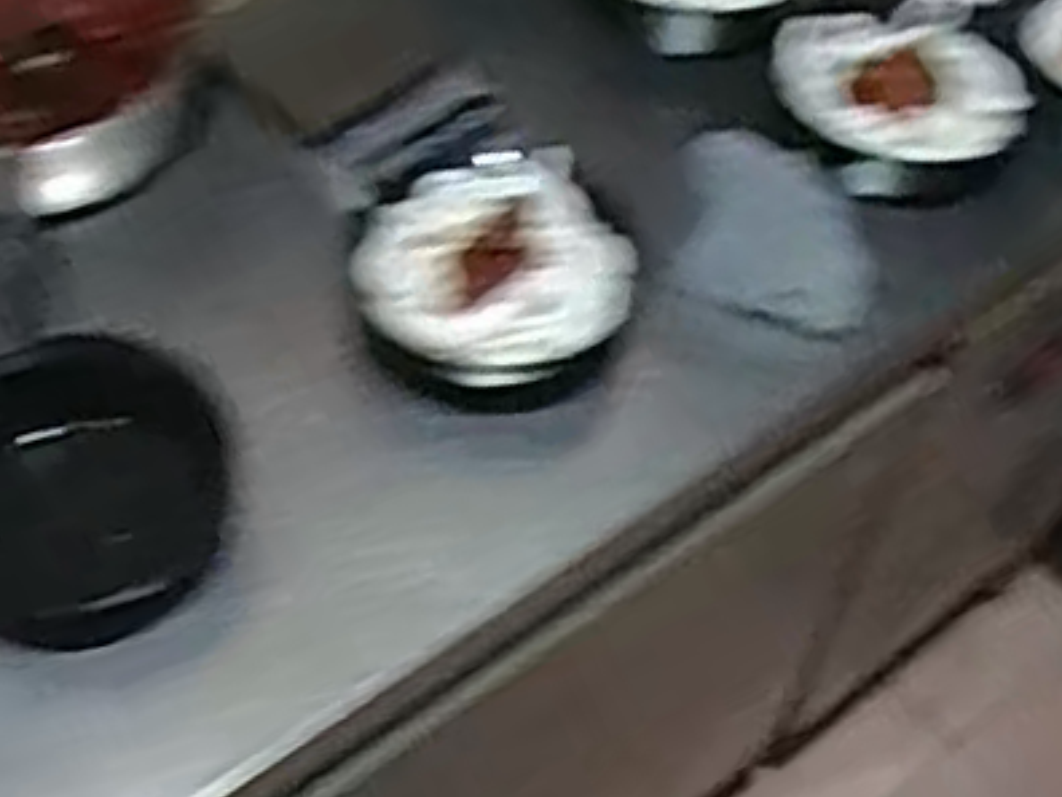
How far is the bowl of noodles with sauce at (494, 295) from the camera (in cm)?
87.2
